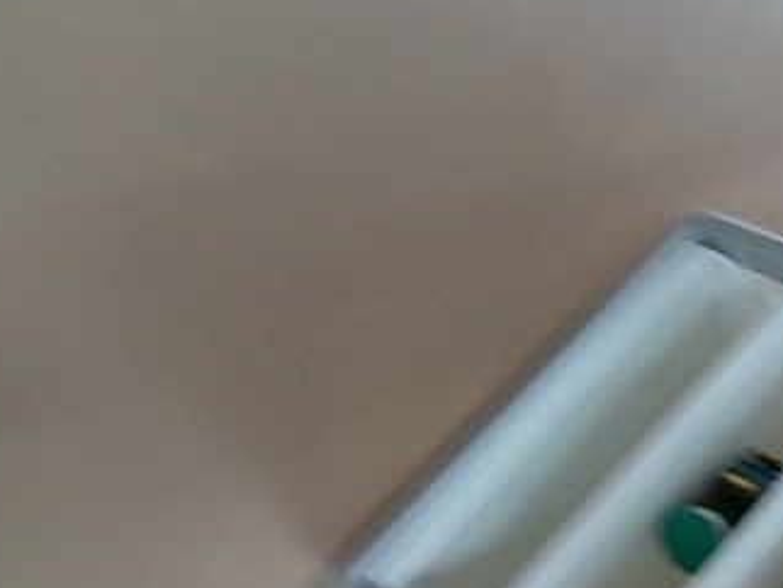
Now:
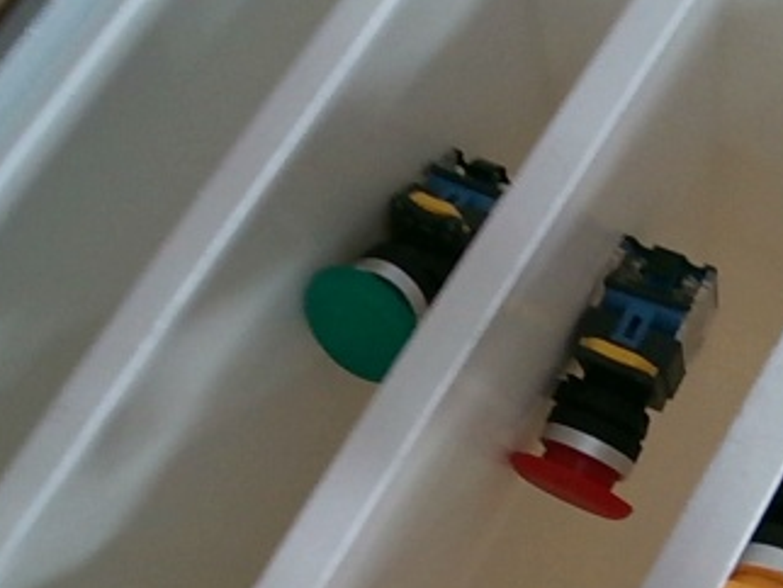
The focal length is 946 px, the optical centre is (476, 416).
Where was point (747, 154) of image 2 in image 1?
out of view
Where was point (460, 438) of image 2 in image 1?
out of view
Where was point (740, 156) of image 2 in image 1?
out of view
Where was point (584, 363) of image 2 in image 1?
out of view
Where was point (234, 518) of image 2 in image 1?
out of view
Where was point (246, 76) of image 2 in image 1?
[644, 397]
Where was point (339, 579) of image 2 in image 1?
out of view
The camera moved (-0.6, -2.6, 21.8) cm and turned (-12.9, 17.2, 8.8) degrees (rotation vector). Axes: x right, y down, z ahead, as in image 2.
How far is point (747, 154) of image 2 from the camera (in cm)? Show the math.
In image 1: out of view, so can't triangulate
Depth ~ 27.2 cm
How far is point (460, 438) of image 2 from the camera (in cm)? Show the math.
In image 1: out of view, so can't triangulate
Depth ~ 21.4 cm
